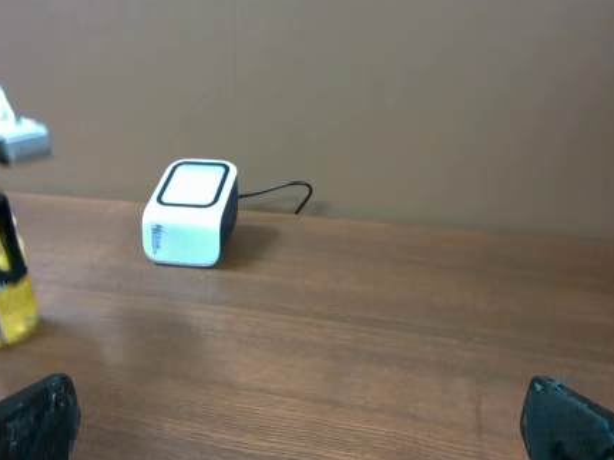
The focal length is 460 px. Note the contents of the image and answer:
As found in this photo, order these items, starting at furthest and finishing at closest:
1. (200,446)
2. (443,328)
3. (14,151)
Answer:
1. (443,328)
2. (14,151)
3. (200,446)

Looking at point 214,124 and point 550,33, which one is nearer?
point 550,33

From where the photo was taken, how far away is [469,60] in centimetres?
54.4

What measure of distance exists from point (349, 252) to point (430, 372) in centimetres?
20.7

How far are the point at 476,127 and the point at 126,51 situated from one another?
47.0 cm

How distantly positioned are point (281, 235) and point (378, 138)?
0.179 metres

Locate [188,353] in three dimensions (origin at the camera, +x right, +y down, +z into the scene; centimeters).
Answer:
(-10.0, 10.4, 38.8)

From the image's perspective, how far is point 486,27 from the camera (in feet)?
1.726

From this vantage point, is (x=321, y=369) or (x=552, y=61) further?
(x=552, y=61)

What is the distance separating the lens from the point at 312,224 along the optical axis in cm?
62.4

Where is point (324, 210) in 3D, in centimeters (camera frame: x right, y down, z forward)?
(2.4, -2.8, 66.1)

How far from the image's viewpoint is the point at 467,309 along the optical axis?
0.454 metres

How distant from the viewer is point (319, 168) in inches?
25.05

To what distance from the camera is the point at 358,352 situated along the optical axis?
0.394 meters

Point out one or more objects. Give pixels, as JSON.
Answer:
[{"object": "thin black cable", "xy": [292, 184]}]

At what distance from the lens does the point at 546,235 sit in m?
0.608

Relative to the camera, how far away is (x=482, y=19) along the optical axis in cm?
52.3

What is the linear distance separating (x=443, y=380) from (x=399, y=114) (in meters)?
0.346
